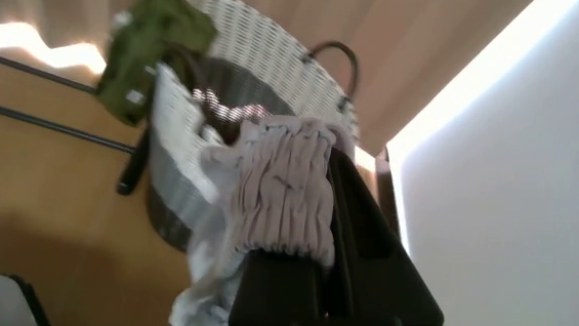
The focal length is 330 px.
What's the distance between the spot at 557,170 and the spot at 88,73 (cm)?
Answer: approximately 114.1cm
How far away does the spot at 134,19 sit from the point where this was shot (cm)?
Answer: approximately 49.2cm
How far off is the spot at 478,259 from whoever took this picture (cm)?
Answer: approximately 75.1cm
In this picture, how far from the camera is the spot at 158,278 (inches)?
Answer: approximately 28.5in
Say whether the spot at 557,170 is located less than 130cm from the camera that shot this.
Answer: yes
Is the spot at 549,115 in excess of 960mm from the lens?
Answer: no
